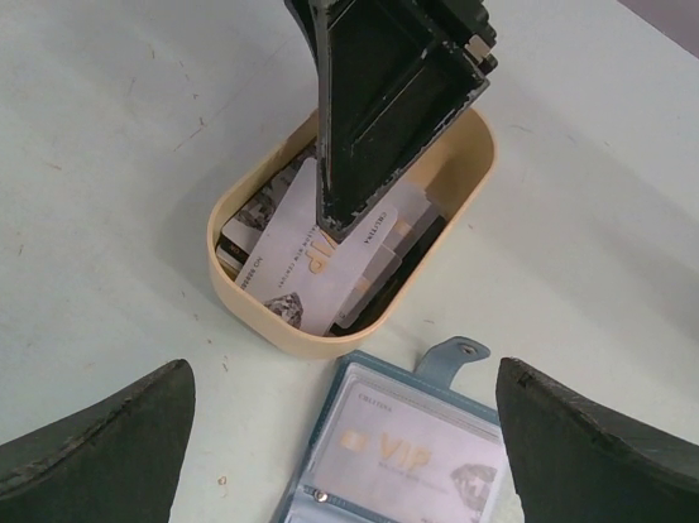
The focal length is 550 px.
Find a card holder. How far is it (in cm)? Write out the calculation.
Pixel: (386, 510)
Edges: (304, 455), (491, 510)
Size in pixels = √((491 - 304)² + (510 - 455)²) = 195 px
True size ≈ 9.7 cm
Distance from the camera = focal length · true size / size in pixels = 550 · 9.7 / 195 = 27.4 cm
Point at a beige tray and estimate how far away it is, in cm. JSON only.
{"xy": [449, 171], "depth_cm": 35.4}
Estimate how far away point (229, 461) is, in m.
0.267
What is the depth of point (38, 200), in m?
0.292
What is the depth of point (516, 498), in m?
0.295
